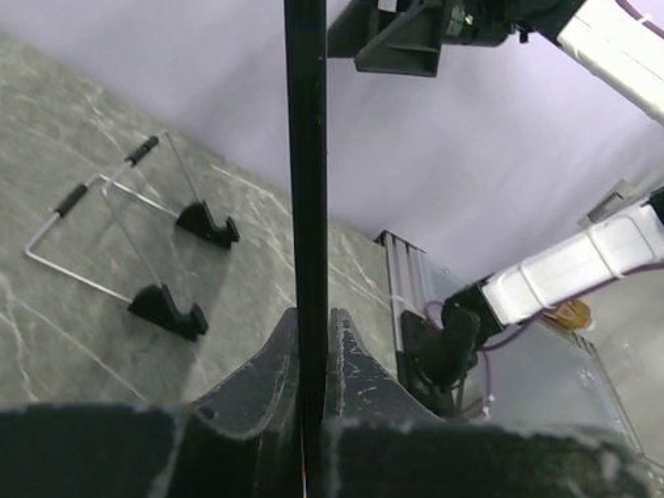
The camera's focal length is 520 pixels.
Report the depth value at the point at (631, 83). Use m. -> 0.470 meters
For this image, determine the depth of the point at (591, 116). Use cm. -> 77.7 centimeters
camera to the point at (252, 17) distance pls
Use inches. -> 27.2 inches
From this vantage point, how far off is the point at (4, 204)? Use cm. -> 48.6 centimeters
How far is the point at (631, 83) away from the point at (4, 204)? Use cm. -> 59.7 centimeters
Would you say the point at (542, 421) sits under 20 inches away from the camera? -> nope
